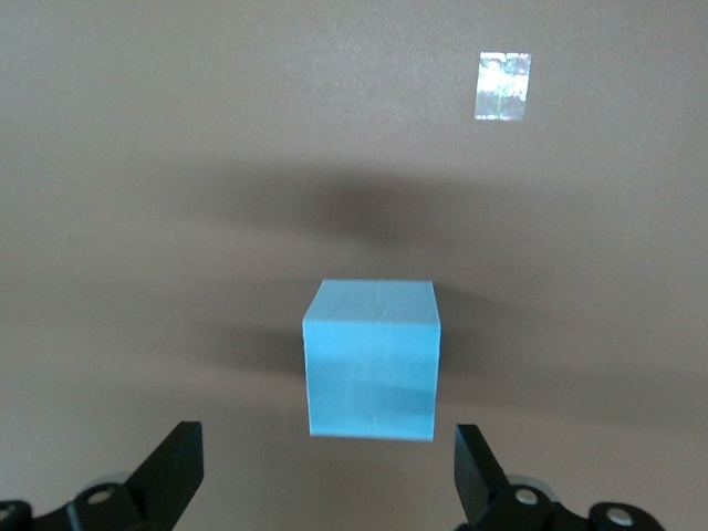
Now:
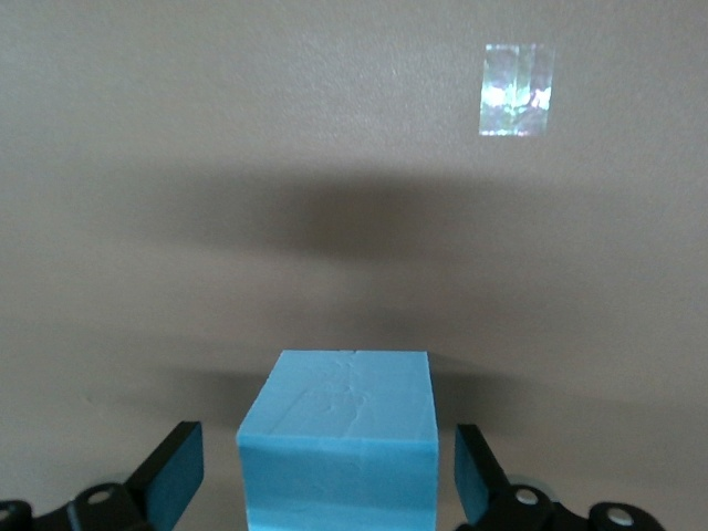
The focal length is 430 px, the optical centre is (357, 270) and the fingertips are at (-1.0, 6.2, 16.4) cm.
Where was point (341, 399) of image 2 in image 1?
[372, 305]
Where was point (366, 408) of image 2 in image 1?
[390, 309]
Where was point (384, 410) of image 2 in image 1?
[402, 313]
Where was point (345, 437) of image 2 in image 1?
[377, 322]
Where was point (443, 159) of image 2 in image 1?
[448, 137]
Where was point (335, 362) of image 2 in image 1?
[364, 286]
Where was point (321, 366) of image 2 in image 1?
[354, 288]
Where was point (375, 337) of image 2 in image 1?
[392, 275]
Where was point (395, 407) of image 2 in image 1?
[410, 311]
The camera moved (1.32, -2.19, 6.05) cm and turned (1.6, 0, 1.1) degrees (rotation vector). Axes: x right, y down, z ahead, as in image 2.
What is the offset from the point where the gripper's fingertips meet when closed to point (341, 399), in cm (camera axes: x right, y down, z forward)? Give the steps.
Same point in image 1: (372, 305)
Lens distortion: small
Corrected for the turn = (372, 305) rotated by (-1.6, 0, -1.1) degrees = (373, 317)
Disparity in y = 317 - 399 = -82 px
Pixels from centre = 317 - 270 = 47 px
Depth = (focal length * move down - pixels from centre * move ahead) / disparity = (430 * (-2.19) - 47 * 6.05) / (-82) = (-941.7 - 284.35) / (-82) = -1226.05 / (-82) = 15.0 cm
Right of the camera = (x - centre x) * depth / focal length = (341 - 357) * 15.0 / 430 = -0.6 cm
Down from the camera = (y - centre y) * depth / focal length = (399 - 270) * 15.0 / 430 = 4.5 cm
From the fingertips = (right, down, depth) - fingertips = (-0.6, 4.5, 15.0) - (-1.0, 6.2, 16.4) = (0.4, -1.7, -1.4) cm
Between the fingers? maybe
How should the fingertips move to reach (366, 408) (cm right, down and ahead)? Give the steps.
Same point in image 1: (390, 309)
Lens distortion: small
Corrected for the turn = (390, 309) rotated by (-1.6, 0, -1.1) degrees = (391, 320)
Disparity in y = 320 - 408 = -88 px
Pixels from centre = 320 - 270 = 50 px
Depth = (focal length * move down - pixels from centre * move ahead) / disparity = (430 * (-2.19) - 50 * 6.05) / (-88) = (-941.7 - 302.5) / (-88) = -1244.2 / (-88) = 14.1 cm
Right of the camera = (x - centre x) * depth / focal length = (366 - 357) * 14.1 / 430 = 0.3 cm
Down from the camera = (y - centre y) * depth / focal length = (408 - 270) * 14.1 / 430 = 4.5 cm
From the fingertips = (right, down, depth) - fingertips = (0.3, 4.5, 14.1) - (-1.0, 6.2, 16.4) = (1.3, -1.7, -2.3) cm
Between the fingers? no
